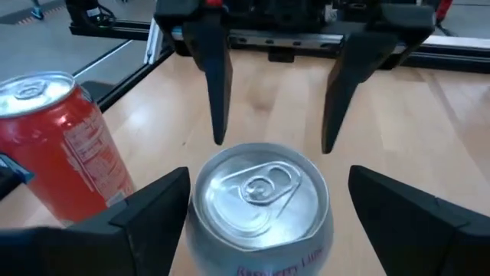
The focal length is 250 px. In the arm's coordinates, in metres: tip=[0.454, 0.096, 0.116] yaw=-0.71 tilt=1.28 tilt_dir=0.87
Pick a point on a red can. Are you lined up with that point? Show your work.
Red can: pixel (58, 150)
Where the gripper would land if lowered straight down: (266, 180)
Error right in the image ≈ -0.127 m
Error up in the image ≈ 0.041 m
Image right, in the arm's axes = (cos(yaw), sin(yaw)) = (cos(-0.71), sin(-0.71)) = (0.758, -0.652)
Image up, in the arm's axes = (-sin(yaw), cos(yaw)) = (0.652, 0.758)
Move = error right × image right + error up × image up = -0.127 × (0.758, -0.652) + 0.041 × (0.652, 0.758) = (-0.070, 0.114) m
Target = tip + move = (0.454, 0.096) + (-0.070, 0.114) = (0.384, 0.210) m
Distance to move = √((-0.070)² + 0.114²) = 0.134 m
Lined up (within 0.02 m)? 0.134 ≥ 0.02, so no
